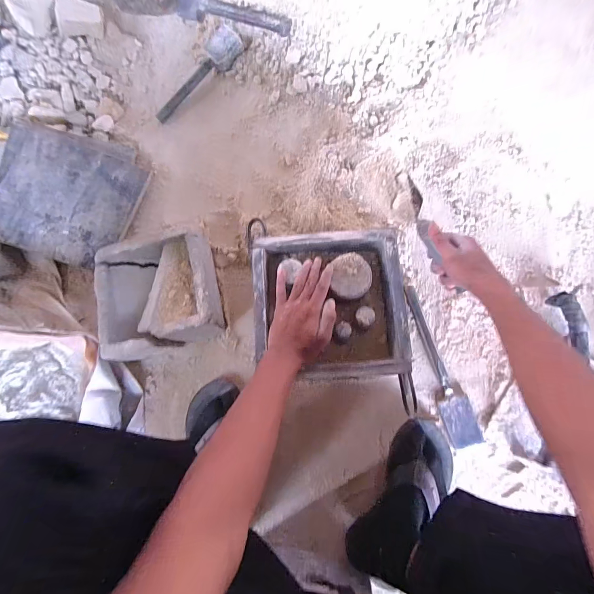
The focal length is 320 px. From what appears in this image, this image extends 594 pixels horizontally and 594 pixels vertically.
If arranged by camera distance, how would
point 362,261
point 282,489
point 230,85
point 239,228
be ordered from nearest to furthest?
1. point 362,261
2. point 282,489
3. point 239,228
4. point 230,85

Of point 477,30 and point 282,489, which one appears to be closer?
point 282,489

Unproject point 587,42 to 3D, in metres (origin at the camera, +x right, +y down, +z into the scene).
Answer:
(0.647, -0.568, 0.715)

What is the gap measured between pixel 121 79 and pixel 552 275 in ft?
3.418

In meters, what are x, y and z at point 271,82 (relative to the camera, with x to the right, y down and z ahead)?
(-0.058, -0.492, 0.736)

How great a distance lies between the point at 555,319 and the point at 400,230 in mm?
322

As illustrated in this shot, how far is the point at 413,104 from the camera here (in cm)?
69.4

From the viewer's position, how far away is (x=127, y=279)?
1.962 feet

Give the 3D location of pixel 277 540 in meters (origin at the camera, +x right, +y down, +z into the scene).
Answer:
(-0.034, 0.420, 0.555)

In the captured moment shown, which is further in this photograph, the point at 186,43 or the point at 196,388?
the point at 186,43

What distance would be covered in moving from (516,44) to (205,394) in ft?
3.322

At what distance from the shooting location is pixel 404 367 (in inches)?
19.21

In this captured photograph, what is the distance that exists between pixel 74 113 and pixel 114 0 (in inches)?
12.27

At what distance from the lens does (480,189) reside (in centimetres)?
67.5

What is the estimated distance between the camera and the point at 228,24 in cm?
73.8

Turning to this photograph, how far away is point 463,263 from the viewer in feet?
1.501

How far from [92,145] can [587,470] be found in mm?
924

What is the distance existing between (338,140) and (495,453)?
0.679m

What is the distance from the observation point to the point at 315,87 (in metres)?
0.726

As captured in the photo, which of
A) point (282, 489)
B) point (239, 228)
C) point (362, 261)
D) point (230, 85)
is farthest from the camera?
point (230, 85)

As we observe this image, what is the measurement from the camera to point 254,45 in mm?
730

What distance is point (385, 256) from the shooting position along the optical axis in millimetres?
529

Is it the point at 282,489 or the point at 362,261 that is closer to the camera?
the point at 362,261
